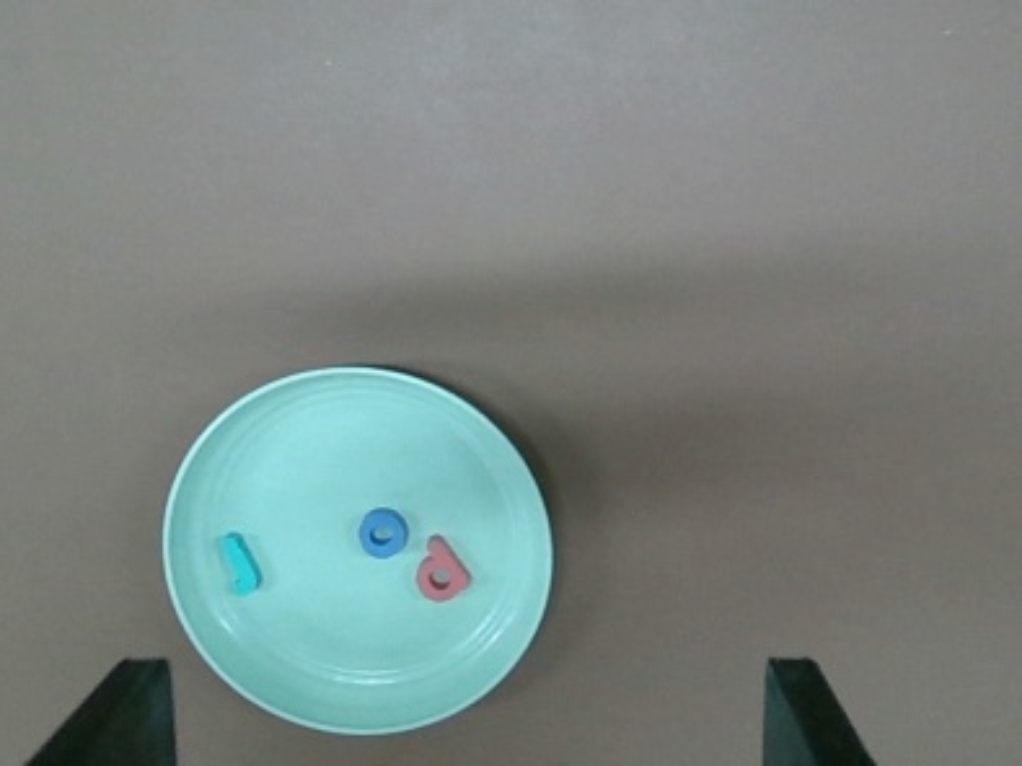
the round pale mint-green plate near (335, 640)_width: 7.8 in.
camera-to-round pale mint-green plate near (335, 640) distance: 21.2 in.
